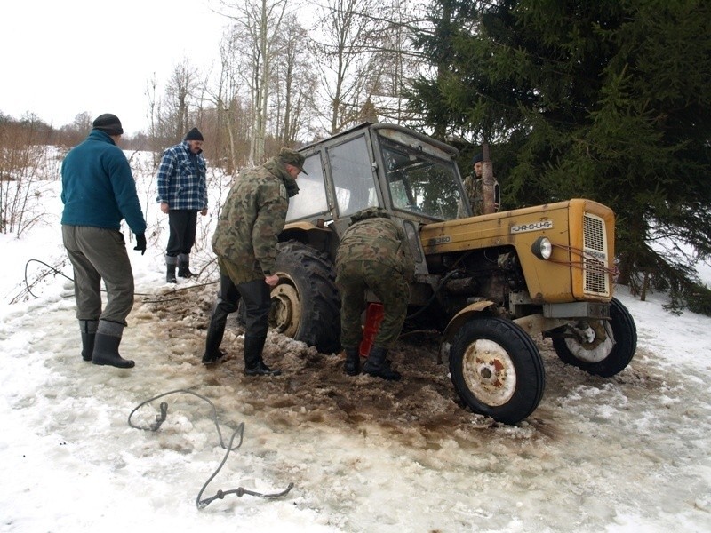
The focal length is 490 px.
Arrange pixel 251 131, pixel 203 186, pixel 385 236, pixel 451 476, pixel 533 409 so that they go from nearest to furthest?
1. pixel 451 476
2. pixel 533 409
3. pixel 385 236
4. pixel 203 186
5. pixel 251 131

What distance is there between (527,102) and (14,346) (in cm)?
776

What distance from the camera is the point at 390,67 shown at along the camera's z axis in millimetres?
14805

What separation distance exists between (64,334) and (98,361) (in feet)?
2.84

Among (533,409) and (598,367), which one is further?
(598,367)

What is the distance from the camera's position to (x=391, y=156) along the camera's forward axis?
438cm

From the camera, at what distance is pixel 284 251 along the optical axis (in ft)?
14.6

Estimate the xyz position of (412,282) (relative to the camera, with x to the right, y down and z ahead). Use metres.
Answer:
(0.49, 0.14, 4.19)

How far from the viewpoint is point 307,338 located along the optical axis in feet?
13.6

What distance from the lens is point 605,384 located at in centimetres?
423

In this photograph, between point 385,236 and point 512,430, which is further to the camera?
point 385,236

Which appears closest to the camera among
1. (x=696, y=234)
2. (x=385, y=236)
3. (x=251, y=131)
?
(x=385, y=236)

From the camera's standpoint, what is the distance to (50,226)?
9.20 metres

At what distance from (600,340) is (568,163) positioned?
328 centimetres

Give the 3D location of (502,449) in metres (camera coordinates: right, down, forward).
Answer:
(0.87, 1.08, 2.87)

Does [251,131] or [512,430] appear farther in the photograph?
[251,131]

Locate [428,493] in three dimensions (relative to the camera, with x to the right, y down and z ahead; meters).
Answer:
(0.35, 1.09, 2.34)

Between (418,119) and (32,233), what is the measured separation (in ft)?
23.9

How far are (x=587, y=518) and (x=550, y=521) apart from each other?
7.8 inches

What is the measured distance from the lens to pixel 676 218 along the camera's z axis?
6930mm

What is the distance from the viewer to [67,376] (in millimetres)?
3264

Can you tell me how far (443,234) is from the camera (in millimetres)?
4141

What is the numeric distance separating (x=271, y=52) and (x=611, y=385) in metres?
16.9
